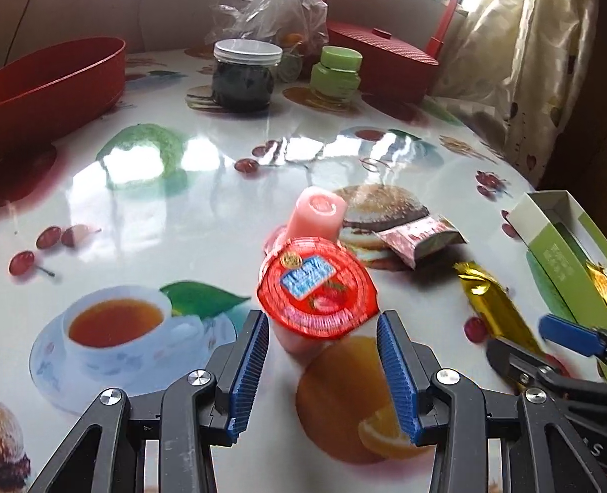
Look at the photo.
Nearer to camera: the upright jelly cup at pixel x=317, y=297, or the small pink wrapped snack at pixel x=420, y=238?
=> upright jelly cup
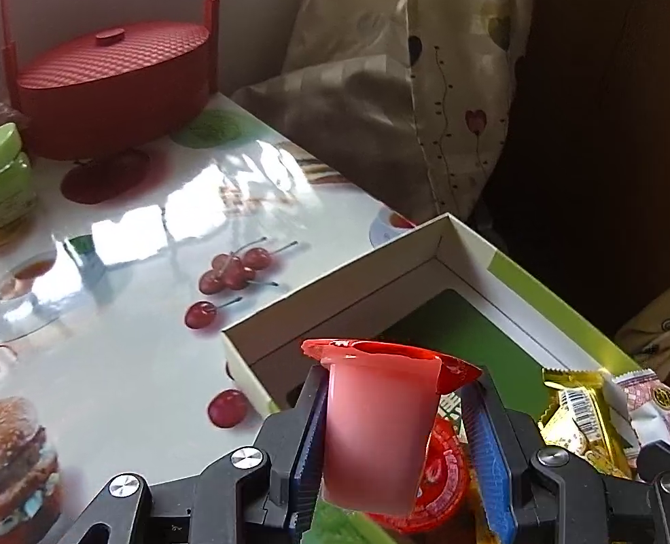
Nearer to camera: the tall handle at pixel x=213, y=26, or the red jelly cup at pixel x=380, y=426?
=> red jelly cup
